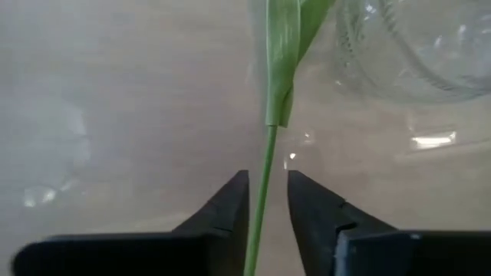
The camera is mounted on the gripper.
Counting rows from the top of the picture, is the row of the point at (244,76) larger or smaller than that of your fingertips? Smaller.
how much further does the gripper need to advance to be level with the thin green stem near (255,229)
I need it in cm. 0.6 centimeters forward.
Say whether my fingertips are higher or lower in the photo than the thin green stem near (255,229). Higher.
